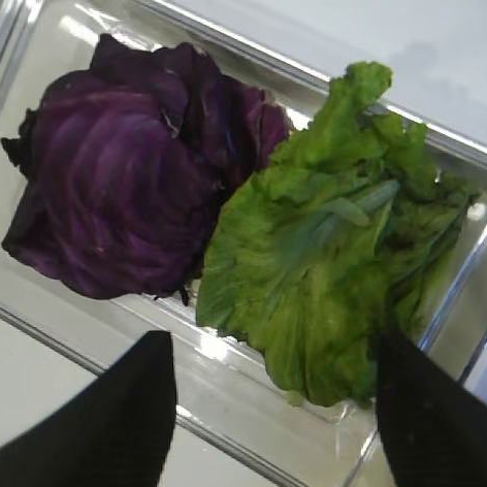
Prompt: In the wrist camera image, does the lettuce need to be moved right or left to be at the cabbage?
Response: left

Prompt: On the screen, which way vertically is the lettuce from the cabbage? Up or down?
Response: down

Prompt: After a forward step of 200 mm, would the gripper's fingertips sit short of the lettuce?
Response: No

